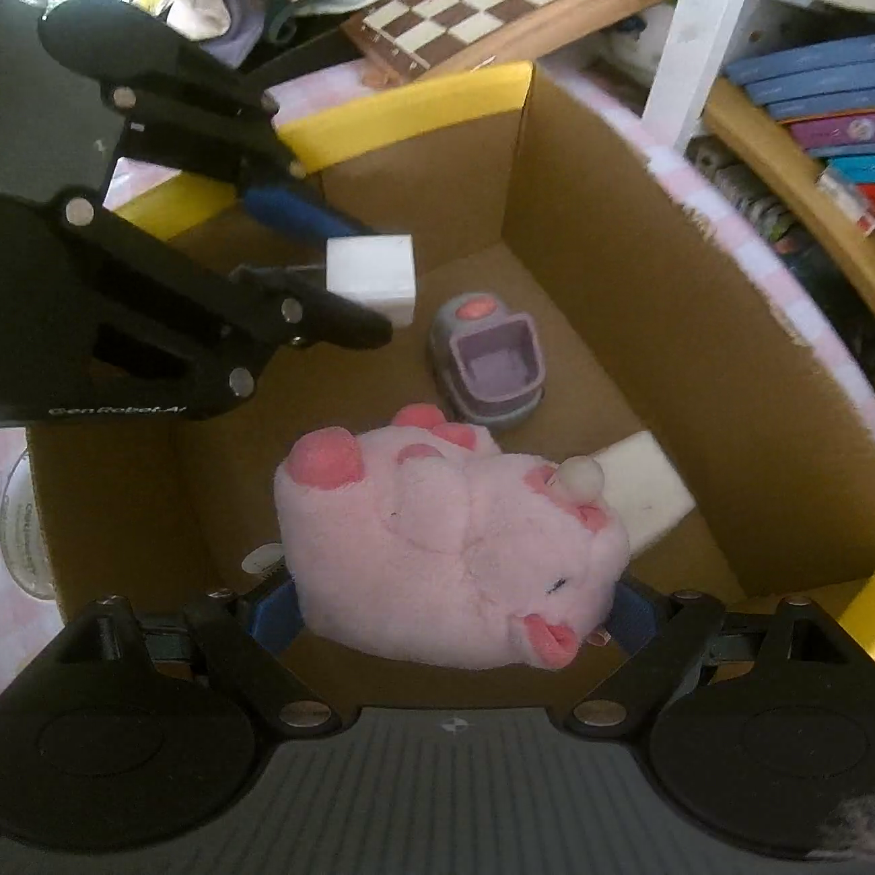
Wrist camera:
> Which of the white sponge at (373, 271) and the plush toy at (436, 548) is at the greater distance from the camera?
The white sponge is more distant.
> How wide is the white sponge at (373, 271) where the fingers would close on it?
I'd put it at 2.8 centimeters.
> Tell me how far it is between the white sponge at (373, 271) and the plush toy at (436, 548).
9.0 centimeters or so.
